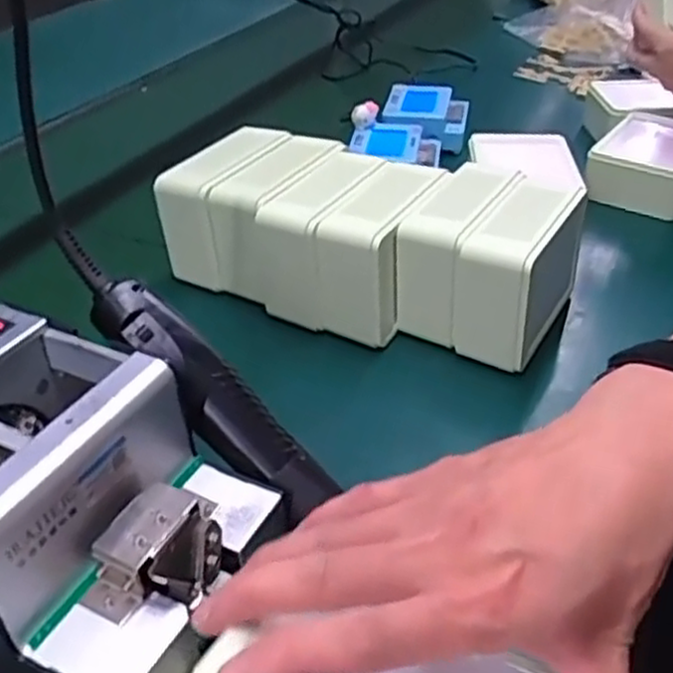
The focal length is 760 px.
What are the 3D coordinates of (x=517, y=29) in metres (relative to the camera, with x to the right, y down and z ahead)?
(0.303, -0.514, 1.246)

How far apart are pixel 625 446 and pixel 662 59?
585 millimetres

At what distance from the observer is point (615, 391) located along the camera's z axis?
29.1 cm

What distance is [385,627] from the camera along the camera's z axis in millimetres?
240

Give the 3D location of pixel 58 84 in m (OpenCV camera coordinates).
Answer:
(-0.625, -0.569, 1.717)

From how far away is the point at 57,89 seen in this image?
5.647 feet

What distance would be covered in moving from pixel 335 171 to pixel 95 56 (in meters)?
1.31

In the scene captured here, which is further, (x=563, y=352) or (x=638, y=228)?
(x=638, y=228)

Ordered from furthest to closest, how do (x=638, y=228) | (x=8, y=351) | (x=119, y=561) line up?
(x=638, y=228) > (x=8, y=351) > (x=119, y=561)

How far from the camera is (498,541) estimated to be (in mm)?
254

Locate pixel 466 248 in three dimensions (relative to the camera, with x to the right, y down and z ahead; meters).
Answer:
(0.093, -0.063, 0.534)

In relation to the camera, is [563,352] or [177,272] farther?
[177,272]

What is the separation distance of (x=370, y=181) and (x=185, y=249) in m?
0.17

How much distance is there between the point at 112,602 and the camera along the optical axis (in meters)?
0.34

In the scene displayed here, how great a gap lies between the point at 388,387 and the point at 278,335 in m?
0.10

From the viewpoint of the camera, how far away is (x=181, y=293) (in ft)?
2.22

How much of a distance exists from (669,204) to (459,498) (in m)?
0.57

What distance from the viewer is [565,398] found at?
567mm

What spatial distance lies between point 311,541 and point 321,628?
5.4 cm

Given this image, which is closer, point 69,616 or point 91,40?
point 69,616

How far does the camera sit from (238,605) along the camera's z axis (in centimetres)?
27.3

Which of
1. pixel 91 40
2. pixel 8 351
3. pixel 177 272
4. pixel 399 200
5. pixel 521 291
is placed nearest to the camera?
pixel 8 351

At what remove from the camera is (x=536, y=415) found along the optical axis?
0.57 metres
